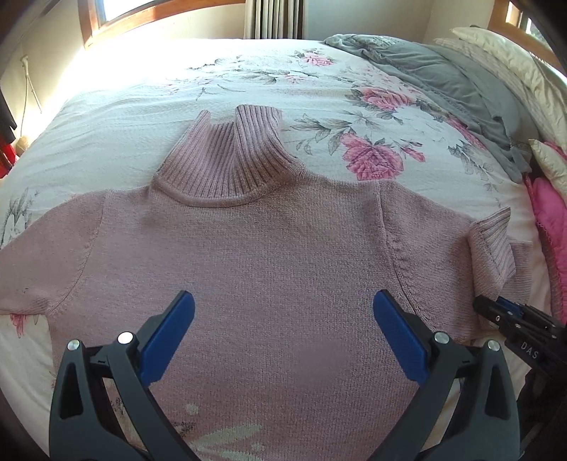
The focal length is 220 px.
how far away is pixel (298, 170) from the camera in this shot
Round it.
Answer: 20 cm
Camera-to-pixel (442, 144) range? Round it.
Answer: 26 cm
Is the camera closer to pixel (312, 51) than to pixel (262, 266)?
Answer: No
